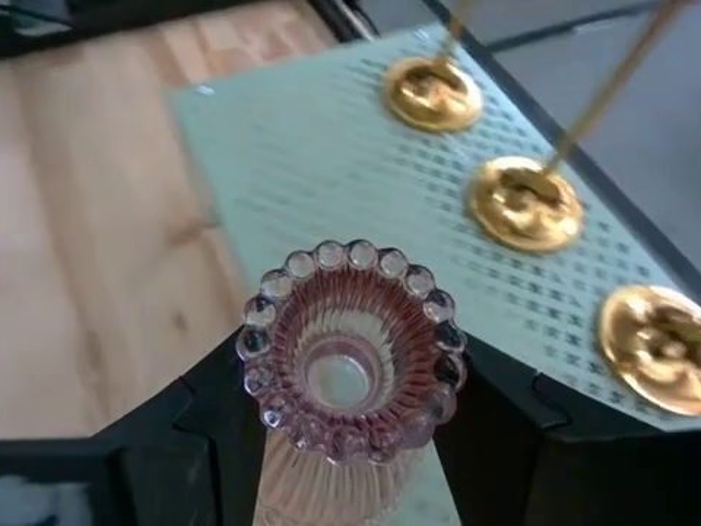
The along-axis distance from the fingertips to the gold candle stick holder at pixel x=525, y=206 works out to 0.16 metres.
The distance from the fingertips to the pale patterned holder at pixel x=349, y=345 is 0.02 metres.
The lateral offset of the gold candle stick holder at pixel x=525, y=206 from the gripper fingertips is 0.11 metres right.
